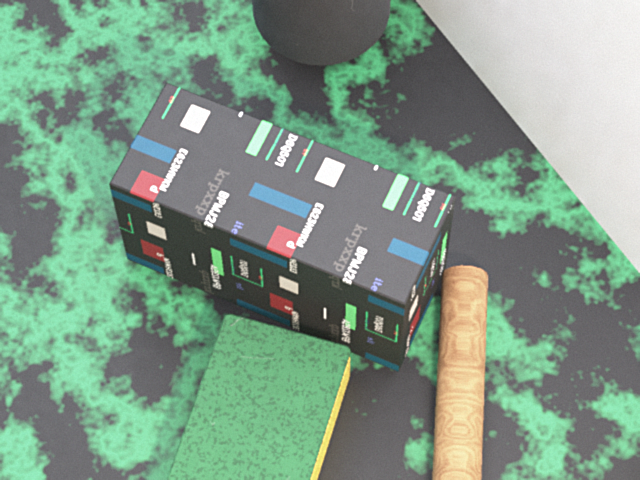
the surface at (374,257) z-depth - 88 cm
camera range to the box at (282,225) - 88 cm
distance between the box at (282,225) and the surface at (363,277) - 5 cm
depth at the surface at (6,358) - 95 cm
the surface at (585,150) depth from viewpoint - 95 cm
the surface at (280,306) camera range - 94 cm
